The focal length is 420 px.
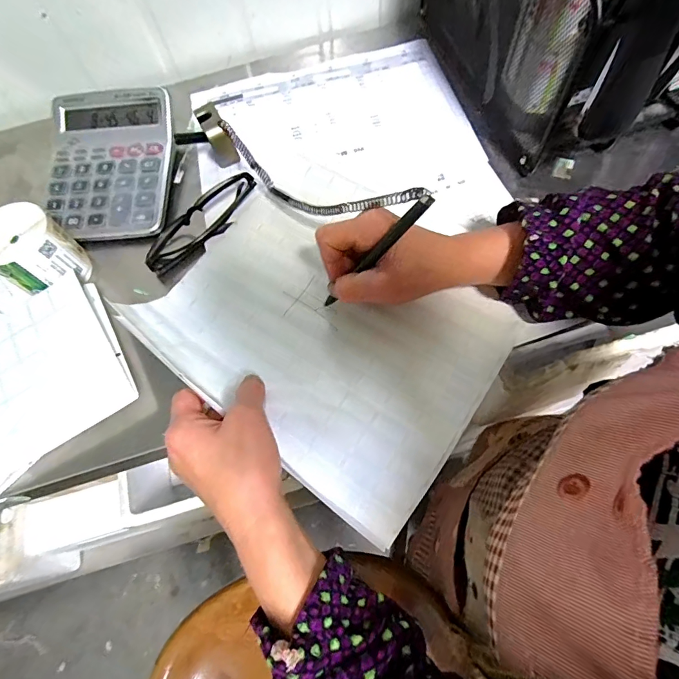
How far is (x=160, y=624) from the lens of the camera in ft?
3.351

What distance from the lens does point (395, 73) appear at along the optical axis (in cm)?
48.5

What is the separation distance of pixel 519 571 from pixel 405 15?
0.607 m

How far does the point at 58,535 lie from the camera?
3.193 feet

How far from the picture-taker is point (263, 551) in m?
0.249

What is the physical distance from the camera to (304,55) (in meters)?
0.534

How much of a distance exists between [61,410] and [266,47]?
0.476 meters

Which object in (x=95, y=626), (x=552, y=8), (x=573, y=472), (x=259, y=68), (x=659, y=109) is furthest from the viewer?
(x=95, y=626)

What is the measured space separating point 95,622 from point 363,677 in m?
1.254

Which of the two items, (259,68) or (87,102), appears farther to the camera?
(259,68)

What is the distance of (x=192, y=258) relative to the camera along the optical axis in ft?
1.365

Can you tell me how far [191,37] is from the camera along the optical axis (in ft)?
1.584

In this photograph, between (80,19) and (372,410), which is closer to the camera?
(372,410)

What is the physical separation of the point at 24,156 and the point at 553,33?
0.555 m

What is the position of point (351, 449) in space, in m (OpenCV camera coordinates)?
(0.009, 0.082, 0.310)

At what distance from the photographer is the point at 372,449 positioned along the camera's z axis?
1.014ft

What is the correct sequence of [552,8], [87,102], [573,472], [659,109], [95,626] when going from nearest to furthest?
[573,472], [552,8], [659,109], [87,102], [95,626]

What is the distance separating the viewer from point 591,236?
1.012 ft

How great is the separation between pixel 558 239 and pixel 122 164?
42.0cm

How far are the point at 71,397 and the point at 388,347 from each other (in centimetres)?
26.4

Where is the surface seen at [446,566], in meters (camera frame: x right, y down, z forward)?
(0.116, 0.248, 0.453)

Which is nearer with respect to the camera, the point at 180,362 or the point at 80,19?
the point at 180,362

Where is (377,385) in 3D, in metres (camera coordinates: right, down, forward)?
(0.031, 0.037, 0.333)
